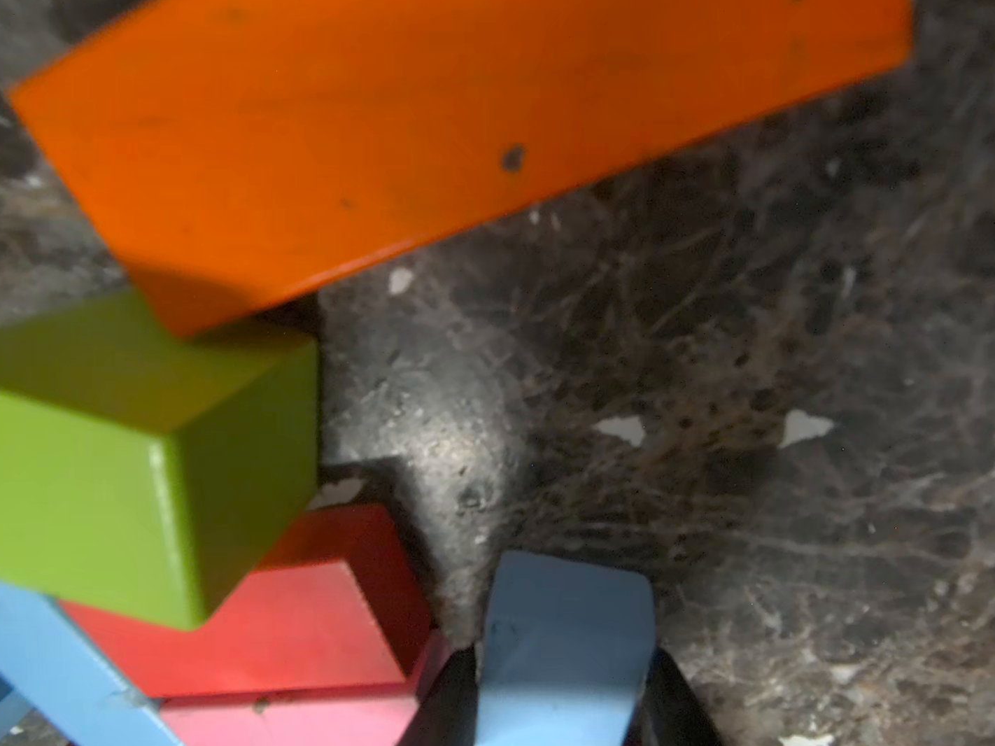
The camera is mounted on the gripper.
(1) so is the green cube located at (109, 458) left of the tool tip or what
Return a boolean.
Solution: true
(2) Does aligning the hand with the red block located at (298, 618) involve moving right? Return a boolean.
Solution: false
